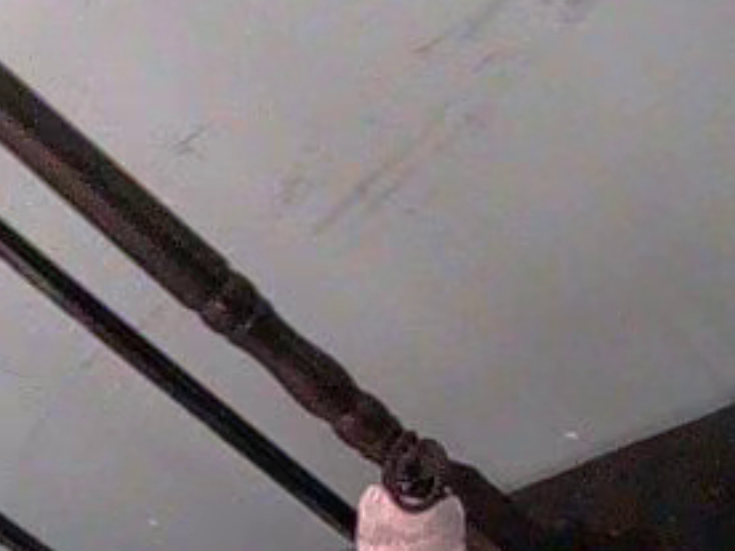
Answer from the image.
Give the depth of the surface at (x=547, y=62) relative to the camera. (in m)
Roughly 0.347 metres.
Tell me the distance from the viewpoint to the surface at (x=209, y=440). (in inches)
Roughly 21.7 inches.
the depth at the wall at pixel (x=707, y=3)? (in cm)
Roughly 31.8 centimetres.
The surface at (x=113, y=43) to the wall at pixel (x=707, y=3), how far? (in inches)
Roughly 8.2 inches.
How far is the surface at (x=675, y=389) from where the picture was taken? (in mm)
Roughly 420 millimetres.
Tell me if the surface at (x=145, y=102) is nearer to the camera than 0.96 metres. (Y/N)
Y.
